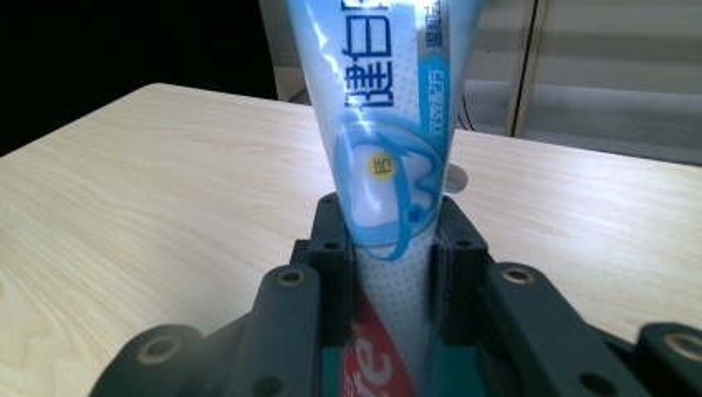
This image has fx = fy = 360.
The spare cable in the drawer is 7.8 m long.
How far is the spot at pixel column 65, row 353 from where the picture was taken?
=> 23.9 centimetres
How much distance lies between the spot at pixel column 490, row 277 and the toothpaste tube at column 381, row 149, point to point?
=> 3.4 centimetres
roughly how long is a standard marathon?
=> A marathon is about 42.2 km long.
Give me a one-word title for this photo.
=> Grasped
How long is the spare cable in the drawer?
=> The spare cable is 7.8 m long.
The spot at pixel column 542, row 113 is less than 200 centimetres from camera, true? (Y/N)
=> Y
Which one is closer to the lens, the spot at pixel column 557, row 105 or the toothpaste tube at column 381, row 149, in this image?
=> the toothpaste tube at column 381, row 149
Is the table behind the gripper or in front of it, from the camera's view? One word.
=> Behind
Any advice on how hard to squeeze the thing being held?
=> Grip it gently so the soft tube doesn't get squashed and squirt out its contents.
